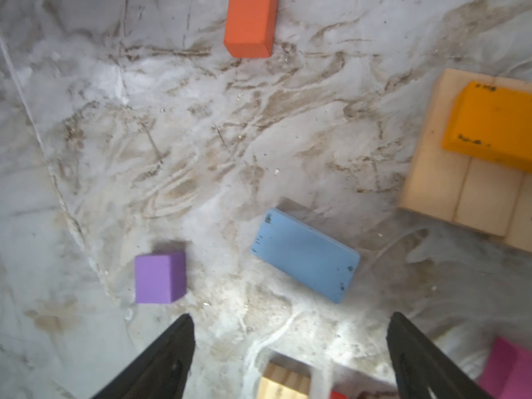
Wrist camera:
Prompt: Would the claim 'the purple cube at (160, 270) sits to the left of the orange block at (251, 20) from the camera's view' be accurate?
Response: yes

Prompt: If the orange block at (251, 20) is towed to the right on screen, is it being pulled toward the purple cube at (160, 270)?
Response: no

